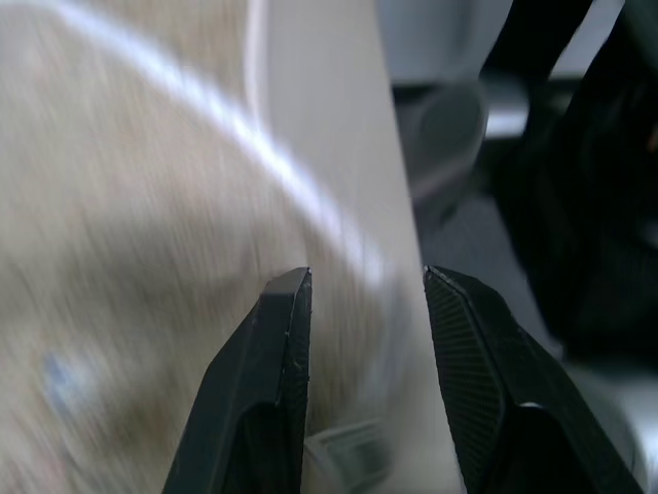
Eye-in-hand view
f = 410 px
> So is the point at <273, 45> further from the camera than 0.1 metres, would you say?
yep
> How far away does the point at <82, 62> sit from the point where this was shot? A rough figure will do.
Estimated at 0.16 metres.
> Is the point at <376, 260> further back in the scene than the point at <365, 35>?
nope
> Need depth of the point at <268, 118> from the camera. A rough figure will do.
Somewhere near 0.16 metres.
> Report the depth value at the point at <287, 315>. A rough figure will do.
About 0.09 metres from the camera.
> Find the depth of the point at <229, 33>. A rough figure will do.
0.18 metres, roughly.
